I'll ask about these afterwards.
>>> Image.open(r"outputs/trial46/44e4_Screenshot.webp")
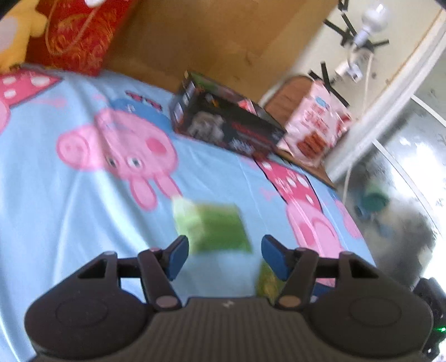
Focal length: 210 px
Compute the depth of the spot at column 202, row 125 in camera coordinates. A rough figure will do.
31 cm.
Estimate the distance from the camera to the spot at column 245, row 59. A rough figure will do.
43 cm.
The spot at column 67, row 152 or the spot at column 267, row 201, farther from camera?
The spot at column 267, row 201.
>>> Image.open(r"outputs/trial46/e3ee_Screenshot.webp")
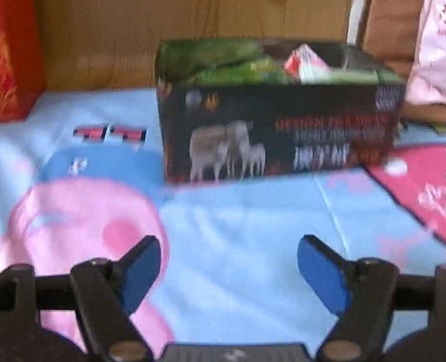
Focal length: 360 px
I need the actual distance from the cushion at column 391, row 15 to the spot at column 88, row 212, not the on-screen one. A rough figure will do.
43 cm.
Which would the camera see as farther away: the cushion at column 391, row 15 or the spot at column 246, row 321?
The cushion at column 391, row 15.
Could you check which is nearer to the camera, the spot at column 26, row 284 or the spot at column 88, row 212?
The spot at column 26, row 284.
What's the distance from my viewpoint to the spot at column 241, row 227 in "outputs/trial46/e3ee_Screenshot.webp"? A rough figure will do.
25 cm.
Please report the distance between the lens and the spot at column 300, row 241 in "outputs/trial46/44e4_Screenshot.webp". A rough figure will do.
30 cm.
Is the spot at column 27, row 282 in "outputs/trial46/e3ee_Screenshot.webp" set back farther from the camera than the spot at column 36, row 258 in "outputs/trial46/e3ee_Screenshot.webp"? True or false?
False.
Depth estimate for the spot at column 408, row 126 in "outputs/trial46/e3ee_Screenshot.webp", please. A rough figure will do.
36 cm.
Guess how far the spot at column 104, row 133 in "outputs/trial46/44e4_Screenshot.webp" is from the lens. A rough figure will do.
21 cm.
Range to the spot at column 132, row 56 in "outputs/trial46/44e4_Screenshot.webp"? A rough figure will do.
36 cm.
